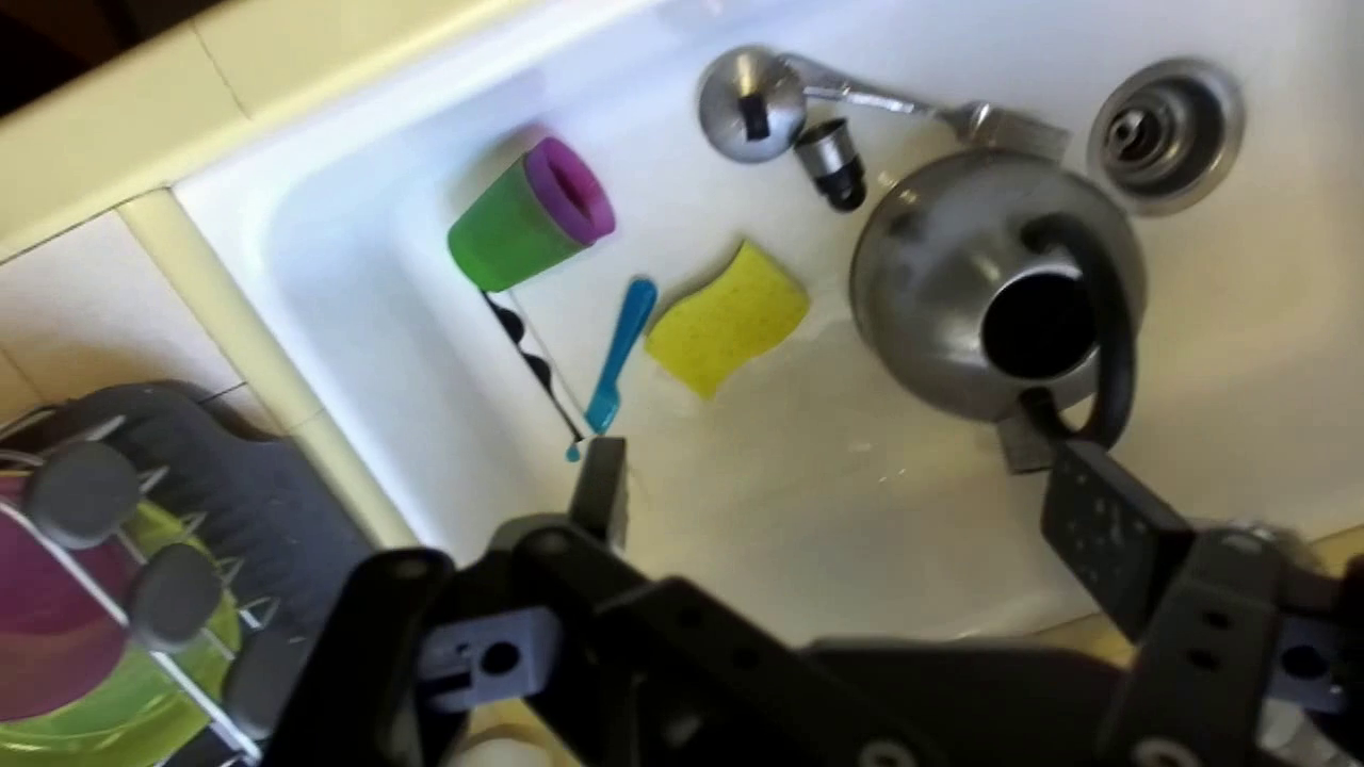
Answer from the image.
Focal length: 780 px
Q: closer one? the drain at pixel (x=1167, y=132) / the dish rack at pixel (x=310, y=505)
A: The dish rack.
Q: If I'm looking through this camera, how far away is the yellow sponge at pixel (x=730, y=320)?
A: Around 585 millimetres.
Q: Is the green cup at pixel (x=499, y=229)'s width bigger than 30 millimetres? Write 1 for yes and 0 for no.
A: 1
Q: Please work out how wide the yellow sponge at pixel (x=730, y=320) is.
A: Around 69 millimetres.
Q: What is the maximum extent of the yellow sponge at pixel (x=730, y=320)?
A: Around 118 millimetres.
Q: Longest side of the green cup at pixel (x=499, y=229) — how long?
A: Around 112 millimetres.
